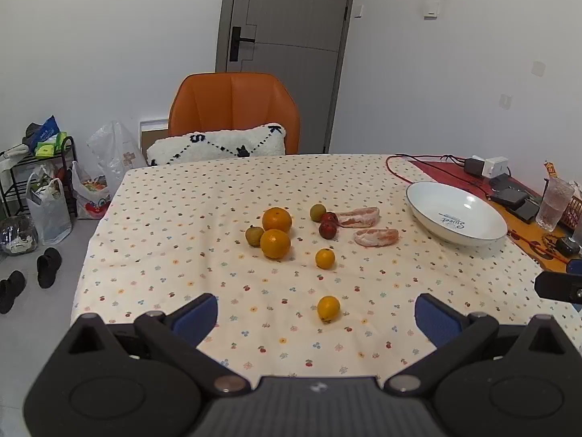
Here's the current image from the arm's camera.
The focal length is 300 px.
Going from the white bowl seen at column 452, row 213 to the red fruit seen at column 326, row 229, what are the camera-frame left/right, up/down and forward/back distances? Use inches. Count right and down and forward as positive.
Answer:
(-10.0, 1.2, -5.1)
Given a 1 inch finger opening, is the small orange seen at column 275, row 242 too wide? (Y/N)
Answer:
Y
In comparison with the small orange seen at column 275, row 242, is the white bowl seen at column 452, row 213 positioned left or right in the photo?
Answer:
right
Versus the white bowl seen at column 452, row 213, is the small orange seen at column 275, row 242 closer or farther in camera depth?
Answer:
closer
